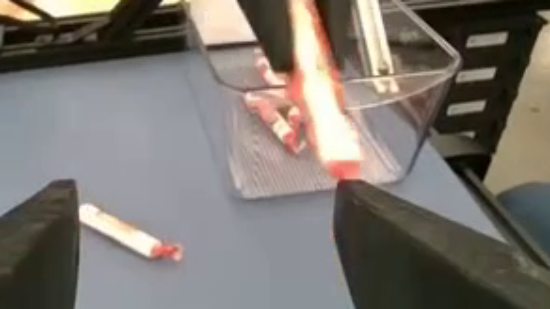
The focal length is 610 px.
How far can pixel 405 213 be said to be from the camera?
9.5 centimetres

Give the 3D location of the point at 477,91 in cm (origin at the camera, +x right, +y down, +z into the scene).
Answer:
(21.7, -7.1, 72.2)

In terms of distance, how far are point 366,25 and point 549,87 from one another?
1818mm

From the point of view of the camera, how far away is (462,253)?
0.269 feet

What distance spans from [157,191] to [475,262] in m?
0.367

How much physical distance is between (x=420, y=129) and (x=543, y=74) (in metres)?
1.988

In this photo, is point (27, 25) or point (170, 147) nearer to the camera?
point (170, 147)

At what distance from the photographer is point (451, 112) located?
2.392 feet

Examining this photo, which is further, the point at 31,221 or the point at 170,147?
the point at 170,147

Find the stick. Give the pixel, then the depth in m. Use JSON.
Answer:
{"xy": [323, 108], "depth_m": 0.193}

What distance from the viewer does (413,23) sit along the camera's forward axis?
43.8 centimetres

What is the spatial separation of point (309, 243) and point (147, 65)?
0.256 metres

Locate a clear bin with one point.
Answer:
(404, 72)

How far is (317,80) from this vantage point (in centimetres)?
19.8

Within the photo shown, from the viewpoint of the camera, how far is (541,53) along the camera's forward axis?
234.0 centimetres

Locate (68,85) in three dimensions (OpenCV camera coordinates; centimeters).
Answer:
(-18.6, -6.2, 52.8)

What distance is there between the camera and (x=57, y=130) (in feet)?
1.566

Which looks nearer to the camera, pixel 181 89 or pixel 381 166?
pixel 381 166

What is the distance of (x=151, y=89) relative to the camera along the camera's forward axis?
0.531 m
